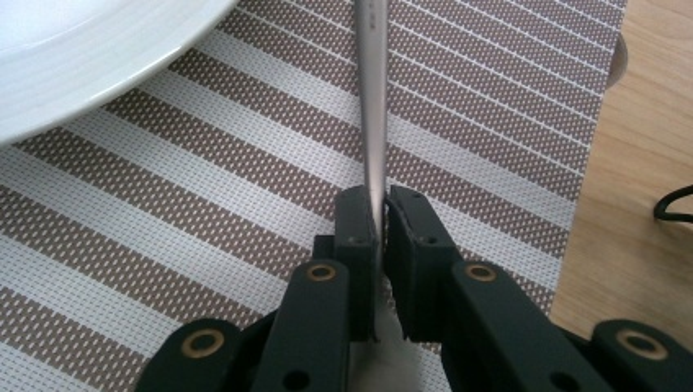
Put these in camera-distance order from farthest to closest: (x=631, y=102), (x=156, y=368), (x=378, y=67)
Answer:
(x=631, y=102), (x=378, y=67), (x=156, y=368)

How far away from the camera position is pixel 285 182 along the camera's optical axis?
115mm

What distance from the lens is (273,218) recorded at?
11.2 cm

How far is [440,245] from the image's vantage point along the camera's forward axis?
0.074 meters

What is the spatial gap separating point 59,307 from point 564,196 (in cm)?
16.4

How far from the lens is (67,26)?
111mm

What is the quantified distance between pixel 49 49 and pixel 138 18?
2.2cm

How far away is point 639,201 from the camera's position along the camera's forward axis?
0.434 feet

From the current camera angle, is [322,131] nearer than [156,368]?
No

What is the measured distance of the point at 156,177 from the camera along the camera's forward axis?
4.34 inches

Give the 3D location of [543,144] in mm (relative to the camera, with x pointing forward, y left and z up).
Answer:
(133, -74, 19)

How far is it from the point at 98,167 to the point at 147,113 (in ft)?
0.074

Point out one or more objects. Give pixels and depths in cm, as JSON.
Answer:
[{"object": "thin metal utensil handle", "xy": [371, 106], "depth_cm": 12.3}]

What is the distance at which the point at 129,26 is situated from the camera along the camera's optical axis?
0.292 ft

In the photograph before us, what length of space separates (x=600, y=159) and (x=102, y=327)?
176 mm

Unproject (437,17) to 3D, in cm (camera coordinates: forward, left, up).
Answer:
(14.3, -3.7, 7.2)

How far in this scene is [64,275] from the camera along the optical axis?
99mm
